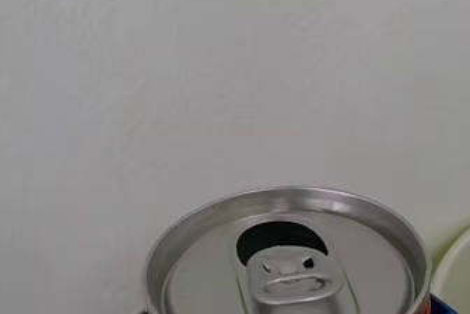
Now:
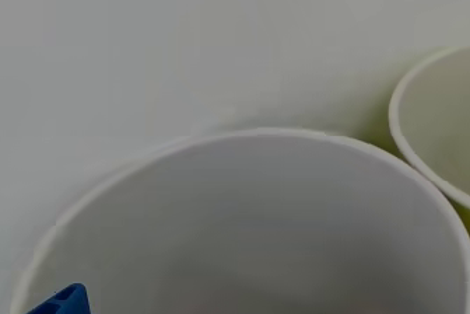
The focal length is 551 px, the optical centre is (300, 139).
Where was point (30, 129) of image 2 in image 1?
out of view
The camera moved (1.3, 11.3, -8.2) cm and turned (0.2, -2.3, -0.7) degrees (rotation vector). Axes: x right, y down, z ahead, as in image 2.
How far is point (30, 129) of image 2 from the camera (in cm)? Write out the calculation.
In image 1: out of view, so can't triangulate
Estimated depth ≈ 28.0 cm
